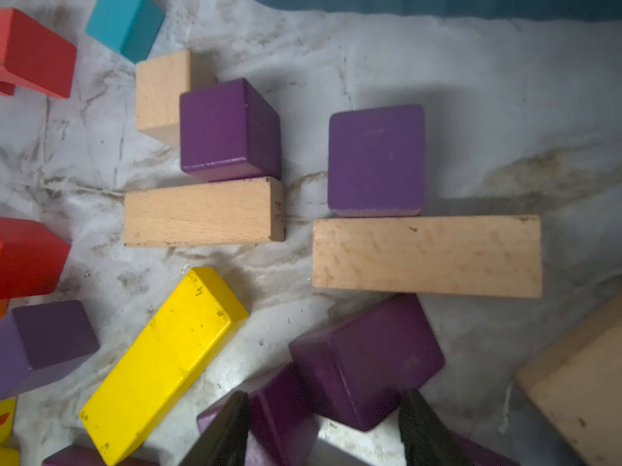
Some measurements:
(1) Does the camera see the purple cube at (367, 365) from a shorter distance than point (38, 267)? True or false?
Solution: true
